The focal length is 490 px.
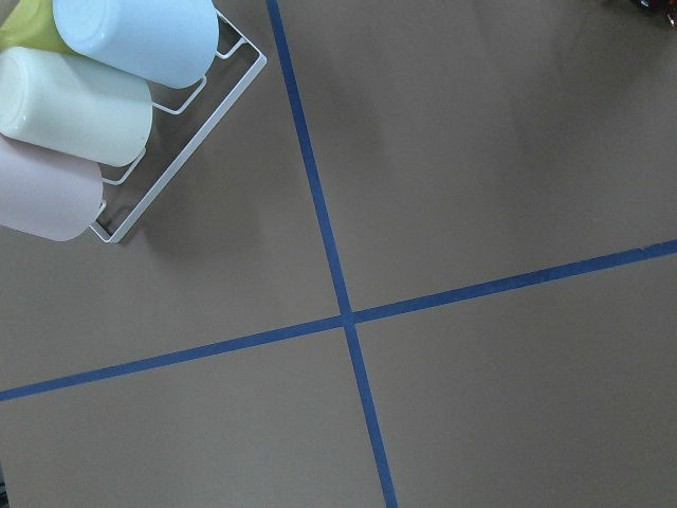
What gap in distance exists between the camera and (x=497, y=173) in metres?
0.392

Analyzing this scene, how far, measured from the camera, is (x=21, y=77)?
0.309 m

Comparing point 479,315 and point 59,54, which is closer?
point 59,54

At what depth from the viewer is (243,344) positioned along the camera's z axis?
1.459 feet

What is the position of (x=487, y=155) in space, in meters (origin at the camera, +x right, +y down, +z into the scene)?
(0.119, -0.082, 0.394)

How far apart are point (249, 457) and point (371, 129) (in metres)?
0.311

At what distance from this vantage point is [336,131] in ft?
1.386

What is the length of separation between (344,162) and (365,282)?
0.341 ft

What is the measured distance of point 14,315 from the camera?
503 millimetres

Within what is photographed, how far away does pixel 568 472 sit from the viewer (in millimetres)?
383

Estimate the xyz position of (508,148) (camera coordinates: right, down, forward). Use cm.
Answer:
(13.4, -8.6, 39.0)

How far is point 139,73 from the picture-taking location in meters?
0.338

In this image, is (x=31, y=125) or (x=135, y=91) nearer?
(x=31, y=125)

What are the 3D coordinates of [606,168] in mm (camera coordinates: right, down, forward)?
(204, -67, 374)

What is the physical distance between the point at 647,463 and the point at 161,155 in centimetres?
48.1

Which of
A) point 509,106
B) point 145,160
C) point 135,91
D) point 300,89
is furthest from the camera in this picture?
point 145,160

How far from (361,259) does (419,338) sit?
0.081 m

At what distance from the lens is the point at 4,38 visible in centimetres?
31.5

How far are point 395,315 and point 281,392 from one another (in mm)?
123

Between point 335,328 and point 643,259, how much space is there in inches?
9.67

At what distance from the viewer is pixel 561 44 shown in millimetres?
380

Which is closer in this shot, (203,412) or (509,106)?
(509,106)

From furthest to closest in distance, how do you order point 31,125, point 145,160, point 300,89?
1. point 145,160
2. point 300,89
3. point 31,125
